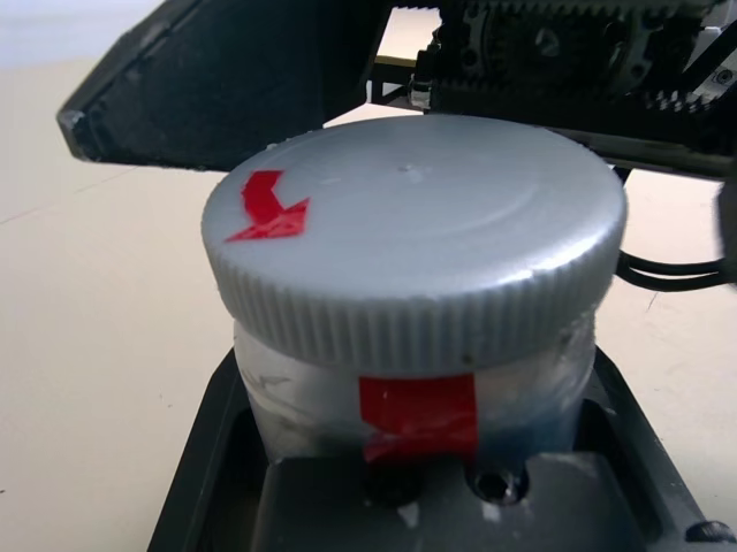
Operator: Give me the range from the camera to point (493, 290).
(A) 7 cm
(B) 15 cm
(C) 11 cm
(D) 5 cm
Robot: (D)
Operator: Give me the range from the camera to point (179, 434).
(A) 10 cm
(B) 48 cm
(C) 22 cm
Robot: (C)
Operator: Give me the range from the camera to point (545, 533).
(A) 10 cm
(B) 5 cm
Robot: (B)
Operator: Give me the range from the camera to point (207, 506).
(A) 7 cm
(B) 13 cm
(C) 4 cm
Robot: (A)
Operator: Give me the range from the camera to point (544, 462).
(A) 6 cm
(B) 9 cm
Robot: (A)
